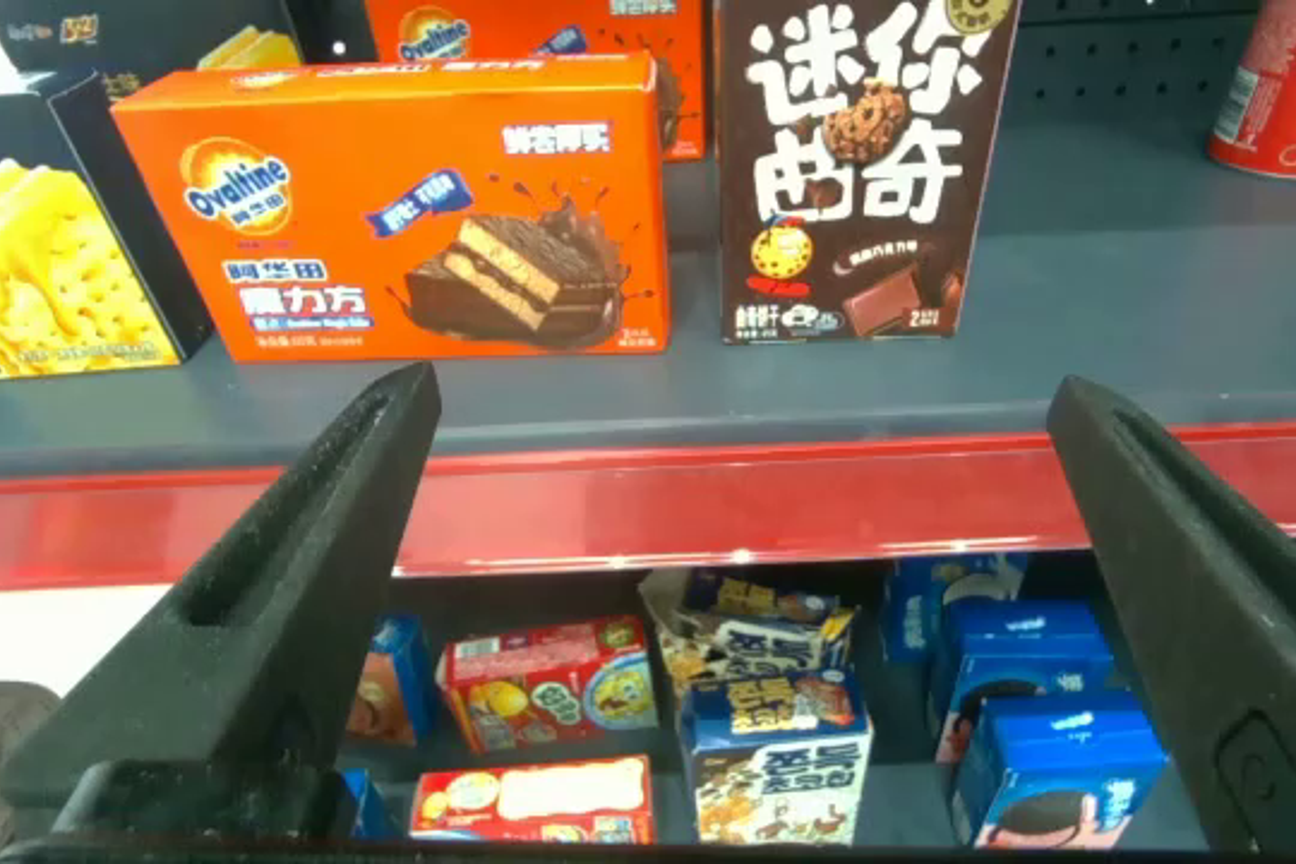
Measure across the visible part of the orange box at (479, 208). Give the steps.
Actual span: about 15.8 cm
Edge pixels: (166, 221), (657, 201)
Span in pixels = sqrt((657 - 166)^2 + (221 - 201)^2) = 491 px
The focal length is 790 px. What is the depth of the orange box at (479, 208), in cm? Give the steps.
Distance = focal length * actual span / span in pixels = 790 * 15.8 / 491 = 25.4 cm
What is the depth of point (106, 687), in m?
0.071
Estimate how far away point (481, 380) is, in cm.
29.3
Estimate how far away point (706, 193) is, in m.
0.409
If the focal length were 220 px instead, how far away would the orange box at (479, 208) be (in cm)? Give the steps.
Distance = focal length * actual span / span in pixels = 220 * 15.8 / 491 = 7.1 cm
